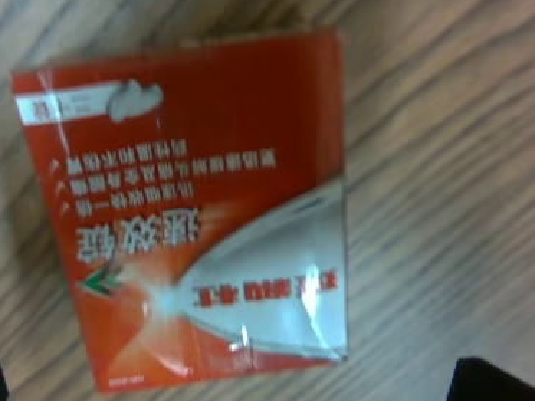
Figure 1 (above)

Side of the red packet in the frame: left.
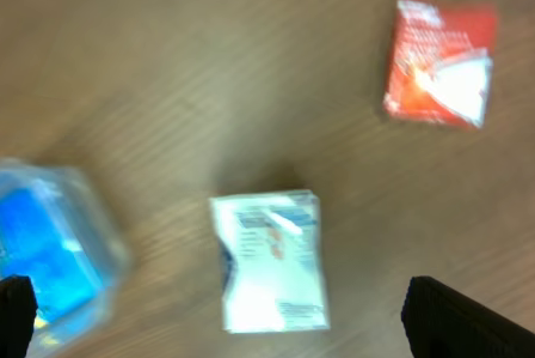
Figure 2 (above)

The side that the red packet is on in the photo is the right.
